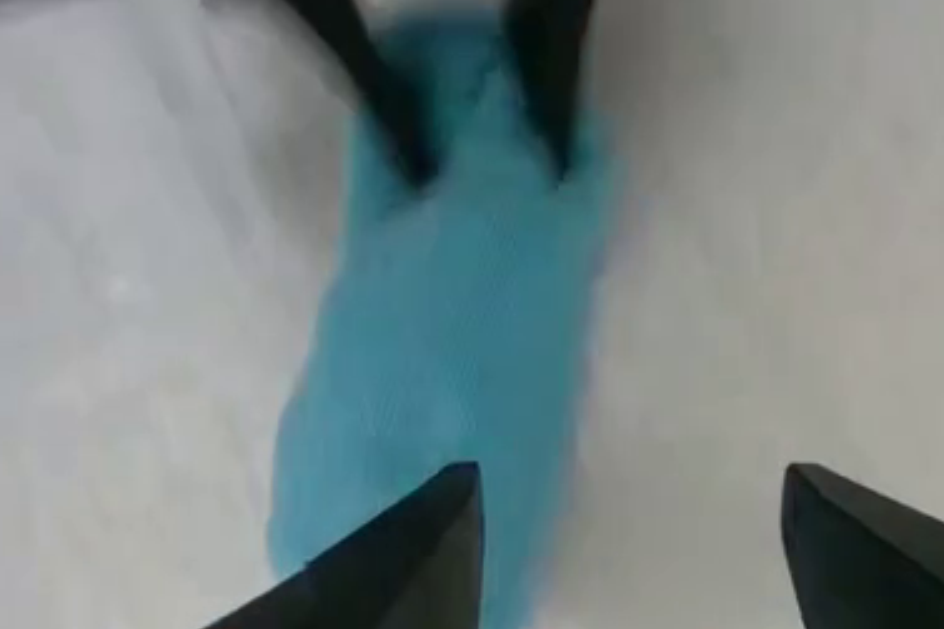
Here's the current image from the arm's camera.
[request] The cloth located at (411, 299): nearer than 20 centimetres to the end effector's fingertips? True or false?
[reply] True
